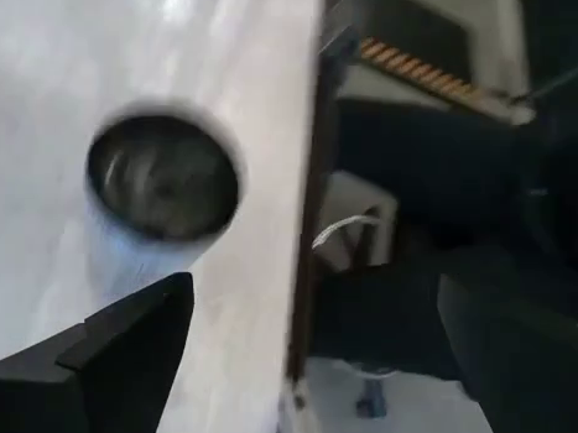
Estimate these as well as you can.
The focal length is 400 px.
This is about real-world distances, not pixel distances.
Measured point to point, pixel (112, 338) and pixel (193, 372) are 9.3 in apart.
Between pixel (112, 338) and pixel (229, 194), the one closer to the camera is pixel (112, 338).
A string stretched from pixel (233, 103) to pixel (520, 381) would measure 13.1 in.
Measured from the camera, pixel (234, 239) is 12.8 in away.
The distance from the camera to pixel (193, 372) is 11.1 in.
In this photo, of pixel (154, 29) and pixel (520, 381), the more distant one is pixel (154, 29).
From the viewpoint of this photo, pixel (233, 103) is 14.3 in away.
